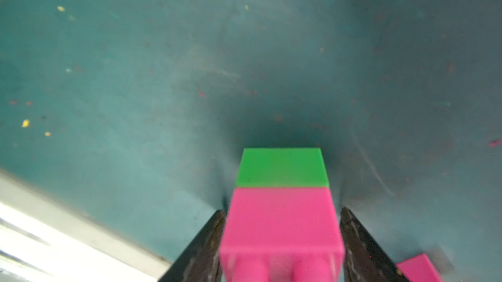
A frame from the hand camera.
Q1. The length of the green brick at (281,168) is what? Measure in centimeters.
A1. 3.2 cm

Q2. gripper aperture needed for the green brick at (281,168)? Measure in centimeters.
A2. 1.5 cm

Q3. Find the distance between the green brick at (281,168) and the camera. Measure in centimeters.
A3. 7.3 cm

Q4. What distance is the magenta brick at (281,227) from the camera at? Measure in centimeters.
A4. 5.7 cm

